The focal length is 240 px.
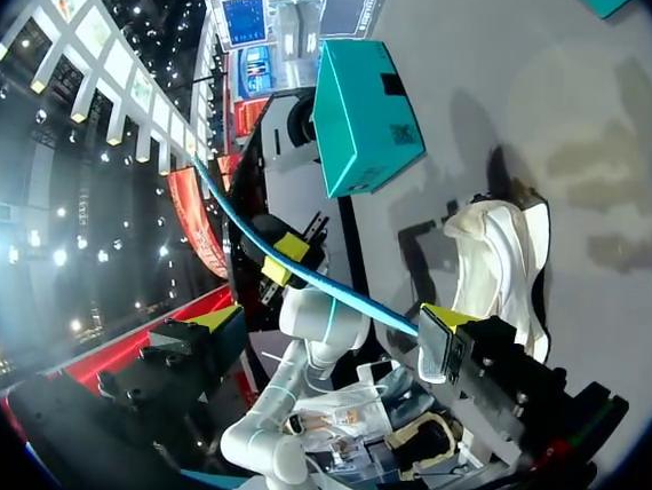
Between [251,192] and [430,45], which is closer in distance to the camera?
[430,45]

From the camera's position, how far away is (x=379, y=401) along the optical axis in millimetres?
1194

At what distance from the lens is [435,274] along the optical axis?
472 mm

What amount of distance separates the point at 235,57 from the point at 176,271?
6.590 meters

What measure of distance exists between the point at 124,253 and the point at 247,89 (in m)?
5.475

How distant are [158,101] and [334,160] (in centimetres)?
718.0

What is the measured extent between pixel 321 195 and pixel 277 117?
1122 millimetres

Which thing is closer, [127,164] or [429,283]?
[429,283]

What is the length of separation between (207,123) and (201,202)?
255.7cm

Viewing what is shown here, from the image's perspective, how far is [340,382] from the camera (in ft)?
8.117

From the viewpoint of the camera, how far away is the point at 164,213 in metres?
5.573

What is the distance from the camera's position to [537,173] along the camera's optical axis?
18.5 centimetres

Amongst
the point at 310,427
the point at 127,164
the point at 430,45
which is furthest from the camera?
the point at 127,164

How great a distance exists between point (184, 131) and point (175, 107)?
2.863 ft

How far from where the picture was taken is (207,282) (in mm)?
6350

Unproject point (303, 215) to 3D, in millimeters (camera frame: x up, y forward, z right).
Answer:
(319, 2643, -246)

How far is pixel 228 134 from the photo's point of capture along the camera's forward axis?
6.162m

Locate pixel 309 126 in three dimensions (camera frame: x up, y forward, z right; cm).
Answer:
(141.8, 267.2, -20.8)

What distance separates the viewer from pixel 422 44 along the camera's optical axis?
0.289 meters

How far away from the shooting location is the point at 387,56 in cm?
40.3

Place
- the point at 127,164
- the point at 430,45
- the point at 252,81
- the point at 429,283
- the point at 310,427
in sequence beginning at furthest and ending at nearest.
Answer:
the point at 252,81
the point at 127,164
the point at 310,427
the point at 429,283
the point at 430,45

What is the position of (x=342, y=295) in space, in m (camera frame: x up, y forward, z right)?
(-0.039, 0.184, 0.013)
